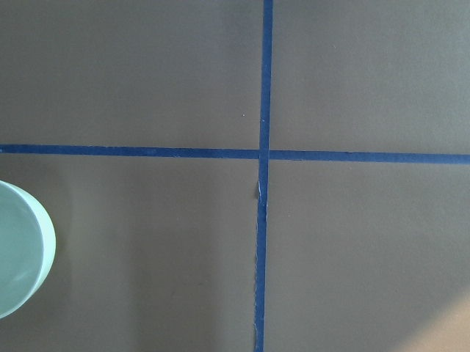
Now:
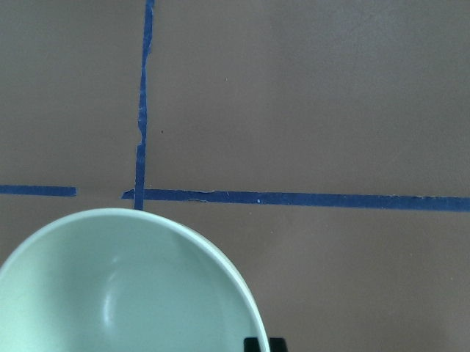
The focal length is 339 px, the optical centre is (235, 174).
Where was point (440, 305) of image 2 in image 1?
[115, 216]
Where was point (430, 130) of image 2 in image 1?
[113, 103]
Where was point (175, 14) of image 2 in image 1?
out of view
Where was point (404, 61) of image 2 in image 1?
[100, 55]
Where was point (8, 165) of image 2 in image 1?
out of view
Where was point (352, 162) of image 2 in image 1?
[65, 123]
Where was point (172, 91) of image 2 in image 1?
out of view
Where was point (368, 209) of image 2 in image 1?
[74, 155]
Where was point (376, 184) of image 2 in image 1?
[79, 138]
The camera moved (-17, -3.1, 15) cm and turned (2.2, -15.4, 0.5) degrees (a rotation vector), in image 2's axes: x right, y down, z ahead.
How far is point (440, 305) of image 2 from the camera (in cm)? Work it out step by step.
Match in image 1: (115, 216)
Lens distortion: small
Corrected for the turn = (115, 216) rotated by (-2.2, 15.4, -0.5) degrees = (211, 227)
Disparity in x = 211 - 440 = -229 px
Pixels from centre = 211 - 235 = -24 px
Depth = (focal length · move right - pixels from centre · move ahead) / disparity = (339 · (-17) - (-24) · 15) / (-229) = (-5763 - (-360)) / (-229) = -5403 / (-229) = 23.6 cm
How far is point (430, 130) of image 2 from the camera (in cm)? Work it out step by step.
Match in image 1: (113, 103)
Lens distortion: small
Corrected for the turn = (113, 103) rotated by (-2.2, 15.4, -0.5) degrees = (209, 121)
Disparity in x = 209 - 430 = -221 px
Pixels from centre = 209 - 235 = -26 px
Depth = (focal length · move right - pixels from centre · move ahead) / disparity = (339 · (-17) - (-26) · 15) / (-221) = (-5763 - (-390)) / (-221) = -5373 / (-221) = 24.3 cm
